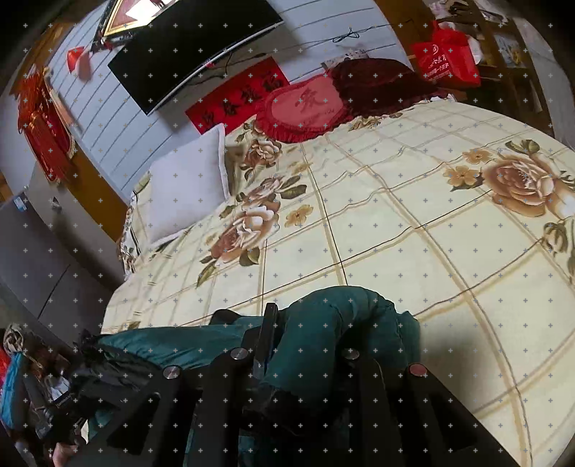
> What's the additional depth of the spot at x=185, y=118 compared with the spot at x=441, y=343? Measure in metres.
0.723m
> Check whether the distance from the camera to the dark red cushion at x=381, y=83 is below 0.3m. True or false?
false
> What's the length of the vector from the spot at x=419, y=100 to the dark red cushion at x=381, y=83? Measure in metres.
0.235m
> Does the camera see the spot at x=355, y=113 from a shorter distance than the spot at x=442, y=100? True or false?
false
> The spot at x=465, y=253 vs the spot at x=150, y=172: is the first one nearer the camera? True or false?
true
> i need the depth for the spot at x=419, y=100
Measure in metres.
0.571m
